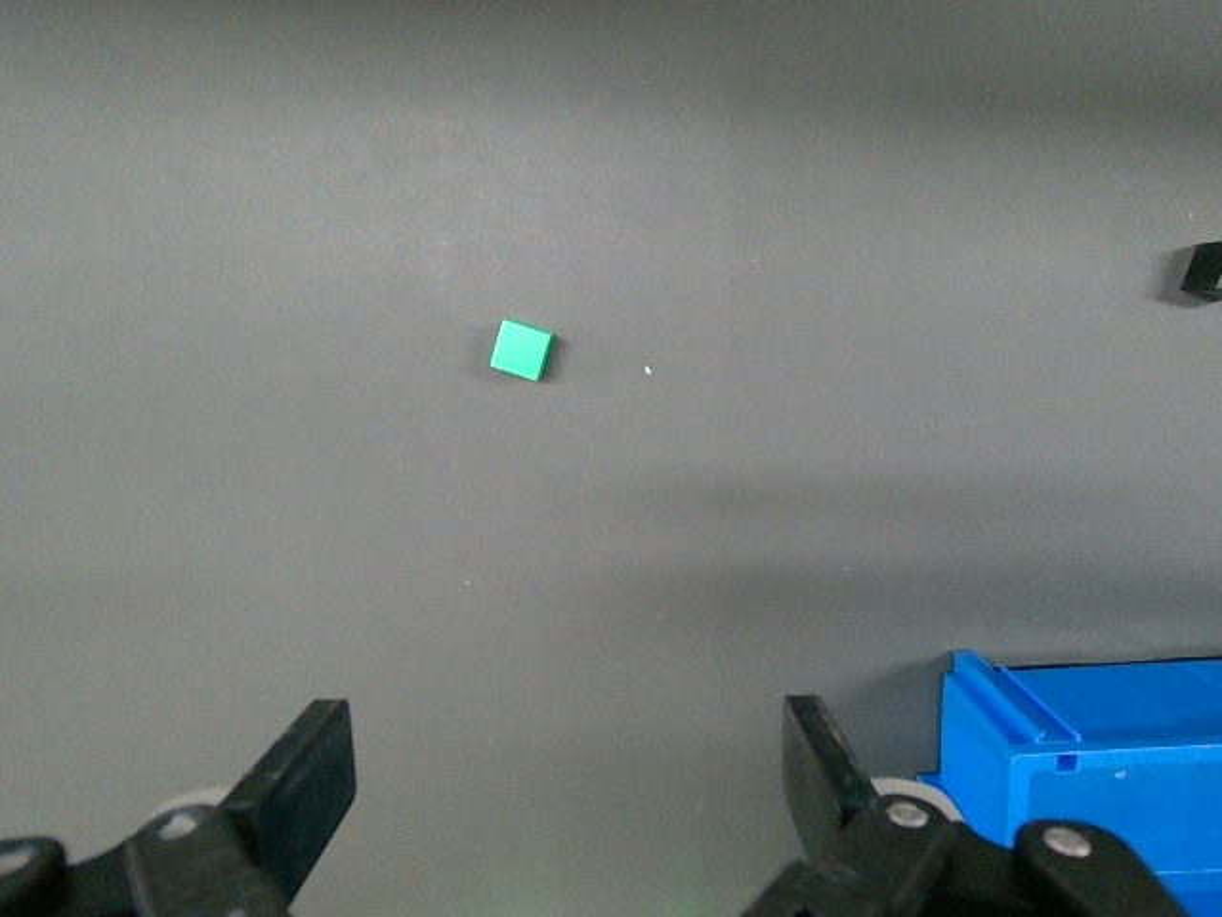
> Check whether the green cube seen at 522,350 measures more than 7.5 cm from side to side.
no
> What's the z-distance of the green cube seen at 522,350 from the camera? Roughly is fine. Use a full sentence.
The z-distance from the camera to the green cube seen at 522,350 is 54 cm.
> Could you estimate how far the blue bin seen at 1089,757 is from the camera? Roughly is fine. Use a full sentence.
From the lens, the blue bin seen at 1089,757 is about 47 cm away.
